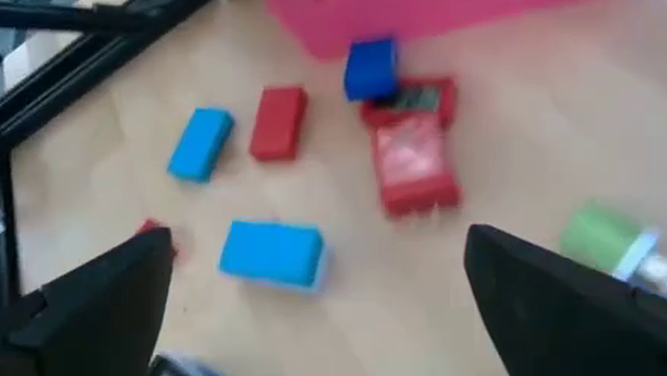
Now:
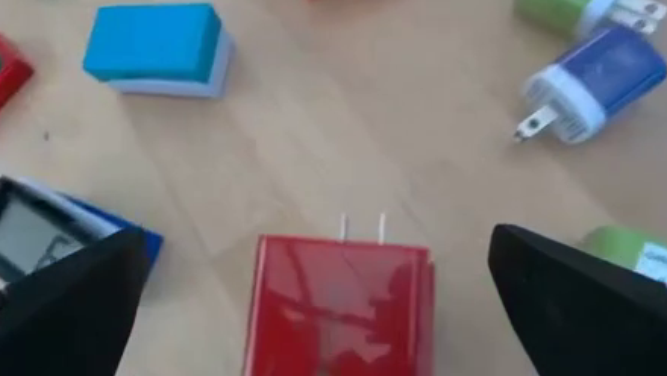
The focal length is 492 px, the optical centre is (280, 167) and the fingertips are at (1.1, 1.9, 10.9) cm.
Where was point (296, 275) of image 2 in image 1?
out of view
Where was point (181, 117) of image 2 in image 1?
[289, 306]
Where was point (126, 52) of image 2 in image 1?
[252, 261]
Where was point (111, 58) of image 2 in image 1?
[240, 264]
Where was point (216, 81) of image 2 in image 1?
[317, 283]
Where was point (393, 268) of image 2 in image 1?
out of view
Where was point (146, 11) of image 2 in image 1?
[269, 230]
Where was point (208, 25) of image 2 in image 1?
[314, 245]
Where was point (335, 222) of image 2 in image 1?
out of view
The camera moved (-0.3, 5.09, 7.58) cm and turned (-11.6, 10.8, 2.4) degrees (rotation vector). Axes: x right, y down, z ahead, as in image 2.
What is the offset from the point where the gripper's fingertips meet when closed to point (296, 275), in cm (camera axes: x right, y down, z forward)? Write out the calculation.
Match in image 1: out of view, so can't triangulate
Estimated depth ≈ 12.4 cm
Right of the camera = (x - centre x) * depth / focal length = (296 - 280) * 12.4 / 492 = 0.4 cm
Down from the camera = (y - centre y) * depth / focal length = (275 - 167) * 12.4 / 492 = 2.7 cm
Offset = (right, down, depth) - fingertips = (0.4, 2.7, 12.4) - (1.1, 1.9, 10.9) = (-0.7, 0.8, 1.5) cm
Would closing now pinch that exact spot? maybe
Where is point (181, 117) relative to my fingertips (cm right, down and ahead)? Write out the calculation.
Match in image 1: (289, 306)
Lens distortion: small
Corrected for the turn = (289, 306) rotated by (11.6, -10.8, -2.4) degrees = (200, 205)
Parallax in y = 205 - 117 = 88 px
Pixels from centre = 205 - 167 = 38 px
Depth = (focal length * move down - pixels from centre * move ahead) / parallax = (492 * 5.09 - 38 * 7.58) / 88 = (2504.28 - 288.04) / 88 = 2216.24 / 88 = 25.2 cm
Right of the camera = (x - centre x) * depth / focal length = (181 - 280) * 25.2 / 492 = -5.1 cm
Down from the camera = (y - centre y) * depth / focal length = (117 - 167) * 25.2 / 492 = -2.6 cm
Offset = (right, down, depth) - fingertips = (-5.1, -2.6, 25.2) - (1.1, 1.9, 10.9) = (-6.2, -4.5, 14.3) cm
Would closing now pinch that exact spot? no
